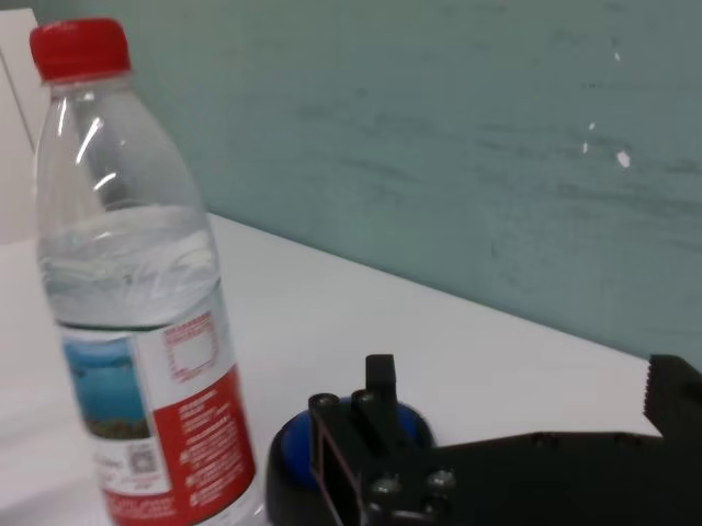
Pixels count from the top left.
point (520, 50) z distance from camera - 0.427 metres
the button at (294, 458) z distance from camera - 0.302 metres
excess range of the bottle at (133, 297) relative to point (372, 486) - 0.125 metres
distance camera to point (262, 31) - 0.672 metres
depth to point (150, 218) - 0.237 metres
